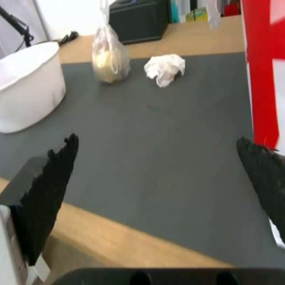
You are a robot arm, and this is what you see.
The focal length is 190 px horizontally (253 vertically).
depth from camera for the tissue at x=165, y=69
1: 23.5 centimetres
2: 42.3 centimetres
Answer: 2
Depth reading at pixel x=170, y=152?
1: 30.4 centimetres
2: 62.7 centimetres
3: 14.8 centimetres
Answer: 1
Which is the more distant of pixel x=82, y=131 and pixel x=84, y=221?
1: pixel x=84, y=221
2: pixel x=82, y=131
Answer: 2
